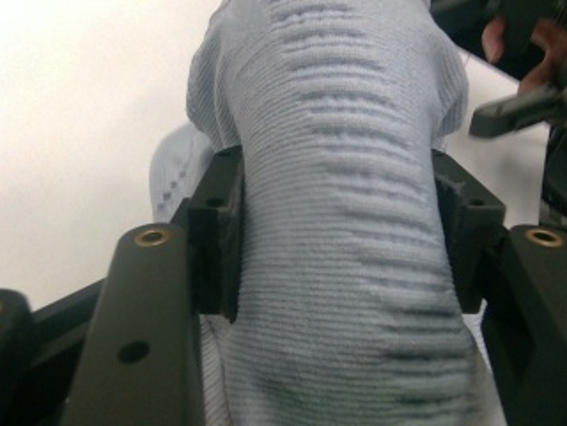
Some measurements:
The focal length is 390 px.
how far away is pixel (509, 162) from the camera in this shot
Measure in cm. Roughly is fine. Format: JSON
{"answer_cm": 33}
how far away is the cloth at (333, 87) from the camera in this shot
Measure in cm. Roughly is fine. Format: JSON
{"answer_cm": 8}
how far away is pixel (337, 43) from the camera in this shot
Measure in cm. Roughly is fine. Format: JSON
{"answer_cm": 9}
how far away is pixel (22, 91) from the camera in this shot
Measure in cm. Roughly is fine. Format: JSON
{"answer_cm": 24}
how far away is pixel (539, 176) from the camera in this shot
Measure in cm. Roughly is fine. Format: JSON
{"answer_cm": 33}
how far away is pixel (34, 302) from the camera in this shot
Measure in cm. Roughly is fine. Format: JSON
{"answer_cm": 17}
